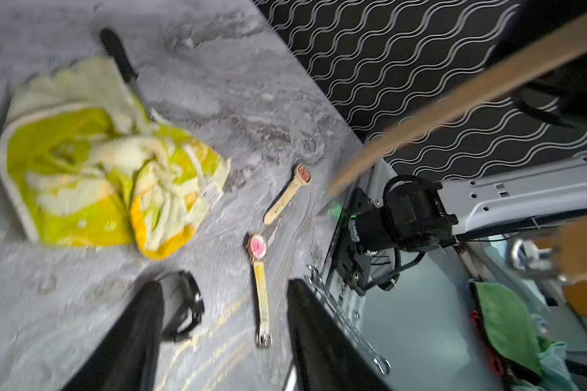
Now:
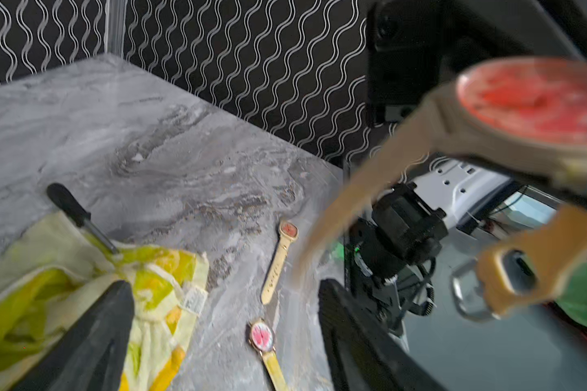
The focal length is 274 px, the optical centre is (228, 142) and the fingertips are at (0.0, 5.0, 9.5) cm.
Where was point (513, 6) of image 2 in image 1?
out of view
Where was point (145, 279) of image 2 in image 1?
[180, 157]
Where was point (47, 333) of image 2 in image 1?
[88, 163]
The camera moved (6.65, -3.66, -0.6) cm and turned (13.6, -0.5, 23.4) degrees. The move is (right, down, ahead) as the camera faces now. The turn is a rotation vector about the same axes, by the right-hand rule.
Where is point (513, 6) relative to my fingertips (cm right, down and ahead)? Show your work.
Match in image 1: out of view, so can't triangulate
Depth ≈ 9.1 cm
Right of the camera ≈ 9.5 cm
Down from the camera ≈ -4.2 cm
From the fingertips = (right, down, depth) − fingertips = (9.5, -4.2, 9.1) − (0.0, 5.0, 9.5) = (9.5, -9.2, -0.4) cm
If I closed now, would that point be between the fingertips? no
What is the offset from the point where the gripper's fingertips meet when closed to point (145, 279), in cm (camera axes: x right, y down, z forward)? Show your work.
Match in image 1: (180, 157)
Lens distortion: small
Without the rotation = (180, 157) rotated by (-13.6, 0.5, -23.4) degrees = (204, 241)
Parallax in x = 204 − 145 = 59 px
Pixels from centre = 204 − 228 = -24 px
Depth = (focal length × move right − pixels from centre × move ahead) / parallax = (274 × 6.65 − (-24) × (-0.6)) / 59 = (1822.1 − 14.4) / 59 = 1807.7 / 59 = 30.6 cm
Right of the camera ≈ -9.3 cm
Down from the camera ≈ 14.4 cm
From the fingertips = (right, down, depth) − fingertips = (-9.3, 14.4, 30.6) − (0.0, 5.0, 9.5) = (-9.3, 9.4, 21.1) cm
If I closed now, would that point be between the fingertips? no
